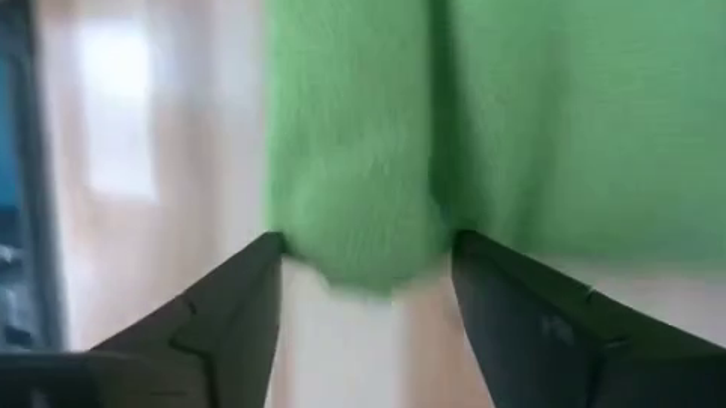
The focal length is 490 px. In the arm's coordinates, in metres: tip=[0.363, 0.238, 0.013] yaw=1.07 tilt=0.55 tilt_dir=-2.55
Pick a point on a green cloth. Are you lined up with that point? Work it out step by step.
Green cloth: pixel (535, 41)
Spot straight below the gripper: (374, 244)
Error right in the picture ~ 0.031 m
Error up in the picture ~ 0.045 m
Picture right, in the arm's axes = (cos(yaw), sin(yaw)) = (cos(1.07), sin(1.07)) = (0.480, 0.877)
Picture up, in the arm's axes = (-sin(yaw), cos(yaw)) = (-0.877, 0.480)
Move = error right * picture right + error up * picture up = 0.031 * (0.480, 0.877) + 0.045 * (-0.877, 0.480) = (-0.025, 0.049) m
Goal = tip + move = (0.363, 0.238) + (-0.025, 0.049) = (0.338, 0.287) m
Length of the move = sqrt((-0.025)**2 + 0.049**2) = 0.055 m
Lined up (within 0.02 m)? 0.055 >= 0.02, so no
